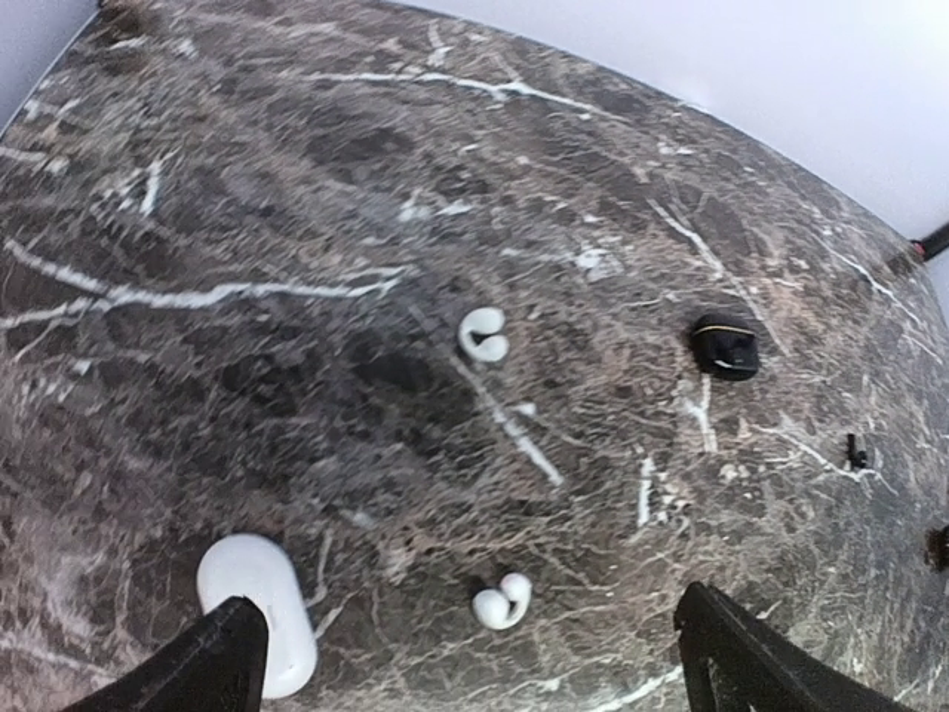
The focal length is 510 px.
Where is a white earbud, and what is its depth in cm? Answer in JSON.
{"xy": [485, 322], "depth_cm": 25.7}
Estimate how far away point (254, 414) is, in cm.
21.3
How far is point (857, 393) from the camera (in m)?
0.37
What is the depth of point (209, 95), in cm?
26.9
